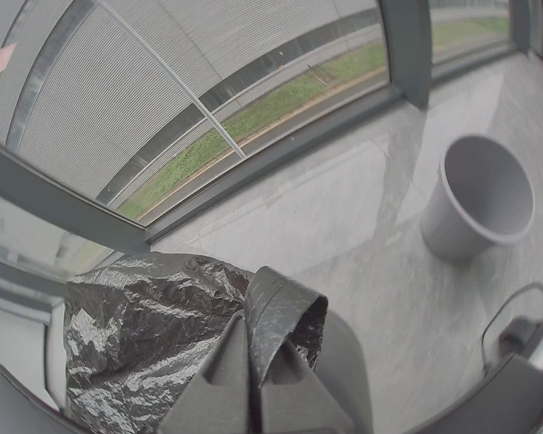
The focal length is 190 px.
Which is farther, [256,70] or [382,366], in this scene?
[256,70]

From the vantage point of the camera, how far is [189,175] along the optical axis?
2.430ft

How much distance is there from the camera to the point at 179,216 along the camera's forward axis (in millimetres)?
814

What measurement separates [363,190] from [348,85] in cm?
43.5

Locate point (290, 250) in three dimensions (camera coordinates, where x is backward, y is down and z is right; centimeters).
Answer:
(-58.8, 10.6, 6.0)

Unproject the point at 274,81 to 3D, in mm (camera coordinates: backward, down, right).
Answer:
(-551, -458, 20)

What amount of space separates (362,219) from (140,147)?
0.795m

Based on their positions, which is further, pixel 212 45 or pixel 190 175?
pixel 190 175

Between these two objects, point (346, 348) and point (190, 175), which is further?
point (190, 175)

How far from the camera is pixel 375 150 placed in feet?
1.973

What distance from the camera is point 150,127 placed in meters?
0.524

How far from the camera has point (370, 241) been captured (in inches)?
19.79

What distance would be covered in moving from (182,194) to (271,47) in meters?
0.690

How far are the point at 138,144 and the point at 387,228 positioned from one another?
0.866 m

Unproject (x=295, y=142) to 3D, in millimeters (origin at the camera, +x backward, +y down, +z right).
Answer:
(-704, -290, 96)

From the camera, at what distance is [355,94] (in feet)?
2.162

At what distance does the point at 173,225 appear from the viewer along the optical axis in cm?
83.3

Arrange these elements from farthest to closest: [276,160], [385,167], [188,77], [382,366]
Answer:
[276,160]
[385,167]
[188,77]
[382,366]

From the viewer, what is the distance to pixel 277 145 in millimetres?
733

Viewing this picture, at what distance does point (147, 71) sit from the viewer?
0.383m

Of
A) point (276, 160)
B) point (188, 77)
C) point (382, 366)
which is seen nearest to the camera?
point (382, 366)

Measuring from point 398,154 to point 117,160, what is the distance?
1.025m

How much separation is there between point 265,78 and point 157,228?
0.837 m
